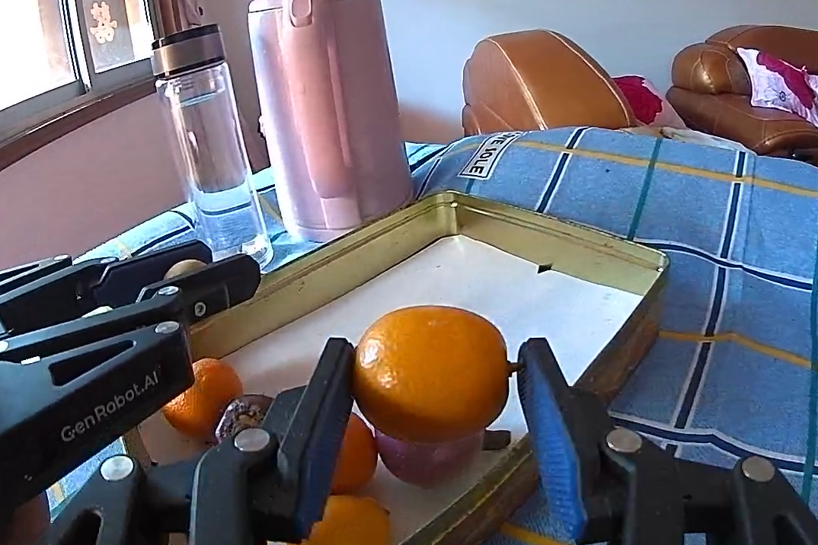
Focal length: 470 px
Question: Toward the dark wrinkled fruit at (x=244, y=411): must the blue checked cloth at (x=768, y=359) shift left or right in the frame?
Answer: Left.

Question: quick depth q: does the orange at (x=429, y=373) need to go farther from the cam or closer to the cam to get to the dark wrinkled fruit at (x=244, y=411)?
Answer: Farther.

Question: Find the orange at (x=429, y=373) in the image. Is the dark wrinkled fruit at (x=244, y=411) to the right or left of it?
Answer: Left.

